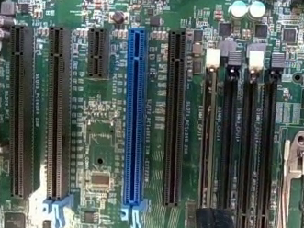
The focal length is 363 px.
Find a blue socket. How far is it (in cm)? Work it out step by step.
Location: (135, 113)
Endpoints: (133, 205), (138, 28)
Apparent size = √((138 - 133)² + (205 - 28)²) = 177 px
True size ≈ 8.9 cm
Distance from the camera = focal length × true size / apparent size = 363 × 8.9 / 177 = 18.3 cm
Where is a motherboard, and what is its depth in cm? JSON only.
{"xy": [98, 158], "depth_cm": 19.3}
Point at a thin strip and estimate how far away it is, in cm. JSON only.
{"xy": [209, 131], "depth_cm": 18.8}
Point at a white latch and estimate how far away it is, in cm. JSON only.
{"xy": [212, 60], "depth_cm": 16.8}
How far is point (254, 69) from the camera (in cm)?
17.1
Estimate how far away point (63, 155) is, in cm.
18.8
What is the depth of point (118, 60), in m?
0.189
